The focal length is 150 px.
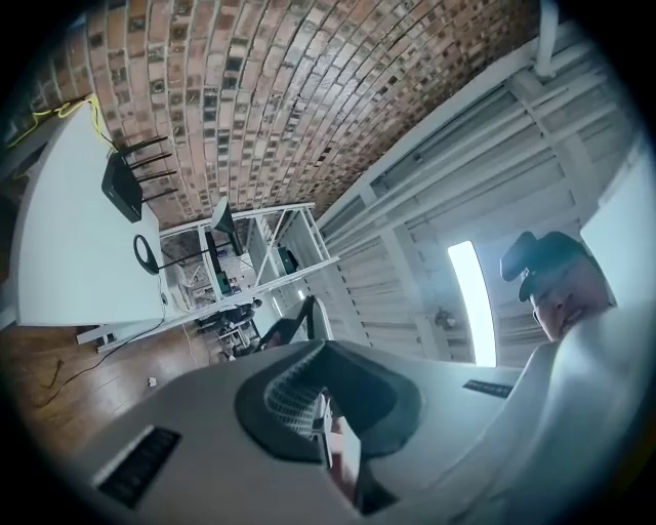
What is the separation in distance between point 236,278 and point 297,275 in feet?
3.31

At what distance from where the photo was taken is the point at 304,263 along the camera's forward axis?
1752 millimetres

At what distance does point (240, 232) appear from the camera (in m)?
1.53

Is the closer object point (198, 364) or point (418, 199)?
point (418, 199)

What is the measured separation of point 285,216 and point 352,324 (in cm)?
257.8

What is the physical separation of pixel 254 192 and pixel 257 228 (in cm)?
33.0

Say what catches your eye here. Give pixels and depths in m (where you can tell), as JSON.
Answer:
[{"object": "router", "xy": [123, 185]}, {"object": "whole lamp", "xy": [223, 221], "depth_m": 0.620}]

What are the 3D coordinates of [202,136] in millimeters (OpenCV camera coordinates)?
(-535, -536, 461)

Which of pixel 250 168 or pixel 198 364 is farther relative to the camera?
pixel 198 364

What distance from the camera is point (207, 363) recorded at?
2445 millimetres

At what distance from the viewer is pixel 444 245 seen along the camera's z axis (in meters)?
1.56

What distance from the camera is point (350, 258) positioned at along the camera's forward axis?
9.678ft

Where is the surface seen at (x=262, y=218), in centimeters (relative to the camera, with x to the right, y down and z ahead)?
(-63.1, -41.1, 148.4)

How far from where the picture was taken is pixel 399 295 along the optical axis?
227.4 cm

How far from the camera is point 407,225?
1.86 m

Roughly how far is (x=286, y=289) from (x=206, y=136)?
15.251 feet

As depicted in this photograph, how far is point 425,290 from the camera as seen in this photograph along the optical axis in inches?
66.69
